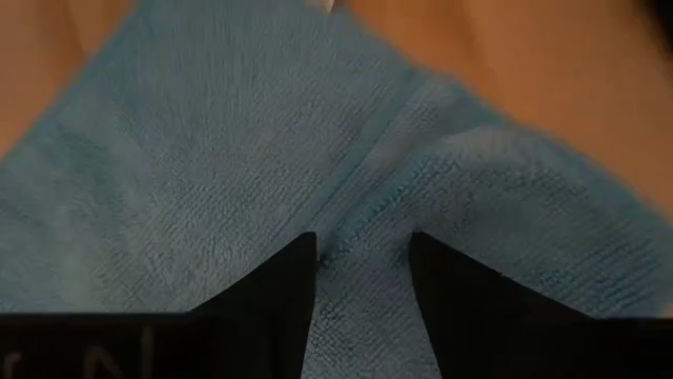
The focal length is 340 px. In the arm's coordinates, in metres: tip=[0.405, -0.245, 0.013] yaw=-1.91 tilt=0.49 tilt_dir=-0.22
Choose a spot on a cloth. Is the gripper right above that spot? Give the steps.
Cloth: at (352, 200)
Going straight down, the gripper lands at: (370, 251)
Error right in the image: about -0.006 m
Error up in the image: about 0.017 m
Image right, in the arm's axes = (cos(yaw), sin(yaw)) = (cos(-1.91), sin(-1.91)) = (-0.333, -0.943)
Image up, in the arm's axes = (-sin(yaw), cos(yaw)) = (0.943, -0.333)
Move = error right * image right + error up * image up = -0.006 * (-0.333, -0.943) + 0.017 * (0.943, -0.333) = (0.018, 0.000) m
Goal = tip + move = (0.405, -0.245) + (0.018, 0.000) = (0.423, -0.245) m
Distance to move = sqrt(0.018^2 + 0.000^2) = 0.018 m
Lined up (within 0.02 m)? 0.018 < 0.02, so yes
